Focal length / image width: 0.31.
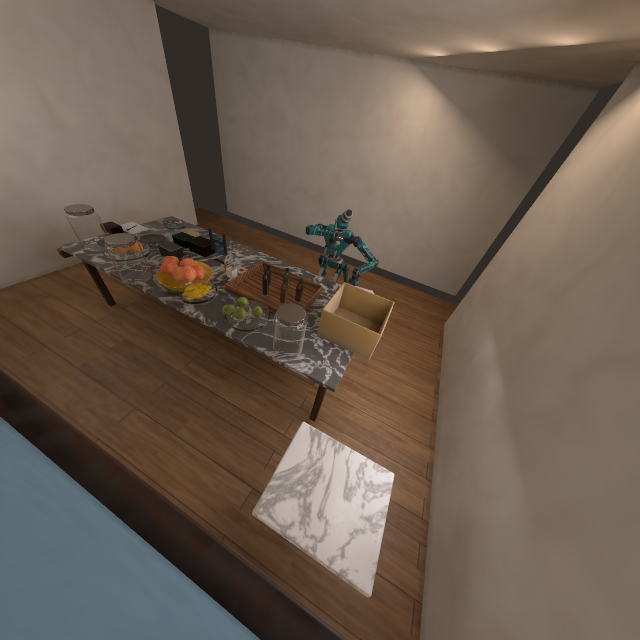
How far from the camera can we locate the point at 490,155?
298.0 centimetres

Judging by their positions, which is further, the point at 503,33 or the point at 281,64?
the point at 281,64

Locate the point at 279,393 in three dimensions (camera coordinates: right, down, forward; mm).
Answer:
(-396, 718, 2237)

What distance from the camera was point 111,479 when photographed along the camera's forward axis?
0.358 meters

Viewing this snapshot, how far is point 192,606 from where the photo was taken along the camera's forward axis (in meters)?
0.218

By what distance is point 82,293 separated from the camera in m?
2.763

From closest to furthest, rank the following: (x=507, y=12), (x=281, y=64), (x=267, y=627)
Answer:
(x=267, y=627) < (x=507, y=12) < (x=281, y=64)

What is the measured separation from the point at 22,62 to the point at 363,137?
3713mm

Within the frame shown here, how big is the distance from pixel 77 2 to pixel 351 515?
198.14 inches

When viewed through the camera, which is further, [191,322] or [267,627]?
[191,322]

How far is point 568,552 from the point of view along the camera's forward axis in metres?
0.817

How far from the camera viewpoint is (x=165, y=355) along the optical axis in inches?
92.00

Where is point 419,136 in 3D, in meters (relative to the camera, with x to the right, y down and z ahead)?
(1.379, -2.544, 3.173)

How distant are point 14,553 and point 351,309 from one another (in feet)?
6.773

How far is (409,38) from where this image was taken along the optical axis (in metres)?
2.173

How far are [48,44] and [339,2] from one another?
9.419 ft

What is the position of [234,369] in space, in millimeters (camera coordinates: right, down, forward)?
(-877, 508, 2348)

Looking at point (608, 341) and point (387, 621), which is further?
point (387, 621)

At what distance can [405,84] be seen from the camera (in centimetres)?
295.2

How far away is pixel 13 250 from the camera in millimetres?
2583

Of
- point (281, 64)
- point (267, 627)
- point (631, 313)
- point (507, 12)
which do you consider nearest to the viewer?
point (267, 627)

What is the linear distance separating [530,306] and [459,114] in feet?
9.211

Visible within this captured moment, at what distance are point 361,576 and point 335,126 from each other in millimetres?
4805
